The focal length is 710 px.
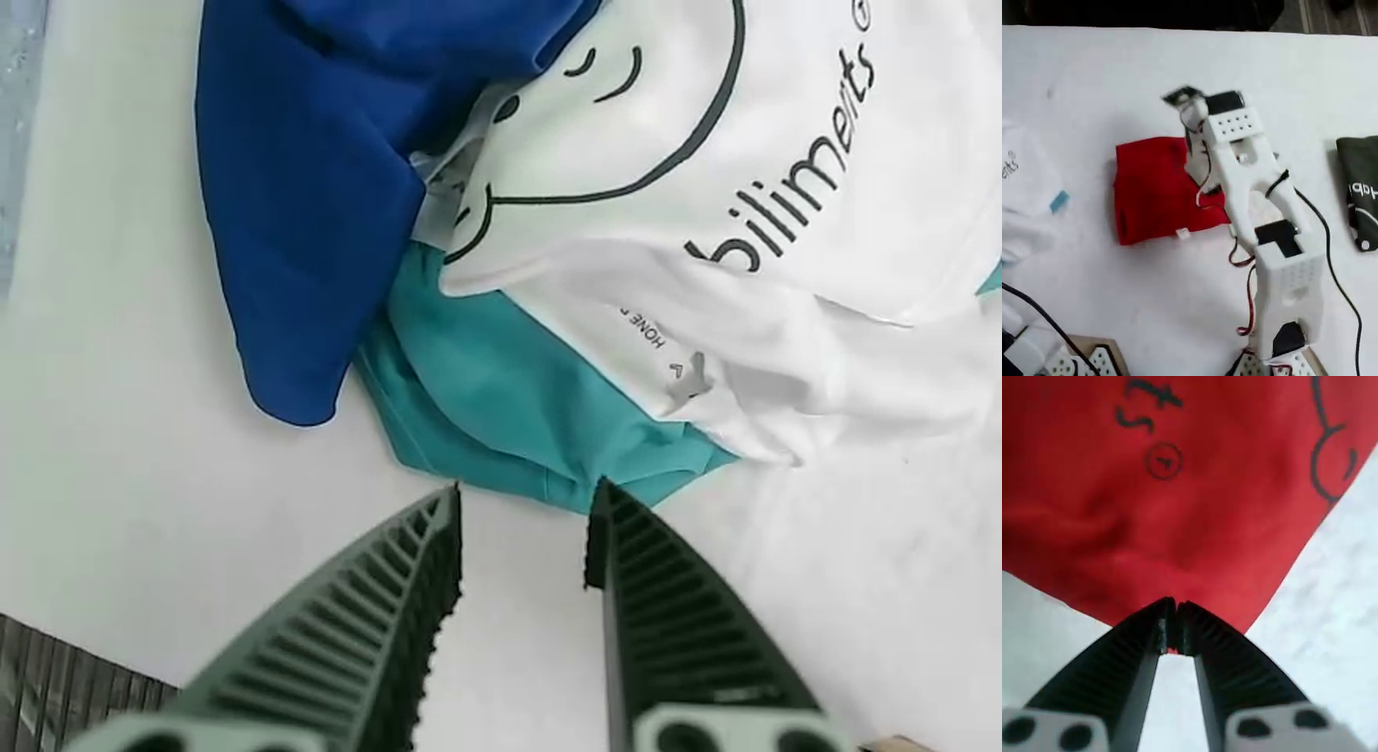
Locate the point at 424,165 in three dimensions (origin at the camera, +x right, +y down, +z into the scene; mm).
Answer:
(-27, -73, 244)

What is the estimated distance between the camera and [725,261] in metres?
0.176

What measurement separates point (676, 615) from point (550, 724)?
219mm

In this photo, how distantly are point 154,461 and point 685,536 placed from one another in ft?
0.776

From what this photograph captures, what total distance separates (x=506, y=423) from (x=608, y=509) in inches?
5.08

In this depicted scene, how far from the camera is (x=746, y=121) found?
0.605 feet

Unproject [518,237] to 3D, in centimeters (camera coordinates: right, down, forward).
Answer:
(0.4, -3.6, 18.1)

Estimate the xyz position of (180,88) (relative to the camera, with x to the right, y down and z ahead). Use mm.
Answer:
(-139, -125, 308)

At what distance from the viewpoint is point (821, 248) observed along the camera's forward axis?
0.598 ft

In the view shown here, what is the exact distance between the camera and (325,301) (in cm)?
24.3

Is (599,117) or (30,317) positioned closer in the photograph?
(599,117)

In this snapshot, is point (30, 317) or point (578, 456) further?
point (30, 317)

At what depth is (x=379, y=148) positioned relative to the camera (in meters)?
0.222

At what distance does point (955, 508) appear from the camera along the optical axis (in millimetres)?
244

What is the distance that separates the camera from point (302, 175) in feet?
0.765

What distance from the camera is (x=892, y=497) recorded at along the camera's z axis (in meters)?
0.249

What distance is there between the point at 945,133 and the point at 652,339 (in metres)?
0.107

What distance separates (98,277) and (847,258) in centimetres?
30.9

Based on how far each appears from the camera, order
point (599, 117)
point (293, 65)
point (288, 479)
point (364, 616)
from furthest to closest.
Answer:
point (288, 479) > point (293, 65) > point (599, 117) > point (364, 616)

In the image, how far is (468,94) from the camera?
228mm

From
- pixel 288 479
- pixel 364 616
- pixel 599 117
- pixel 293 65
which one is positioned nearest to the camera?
pixel 364 616

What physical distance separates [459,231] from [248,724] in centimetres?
14.1

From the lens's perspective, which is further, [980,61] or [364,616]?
[980,61]
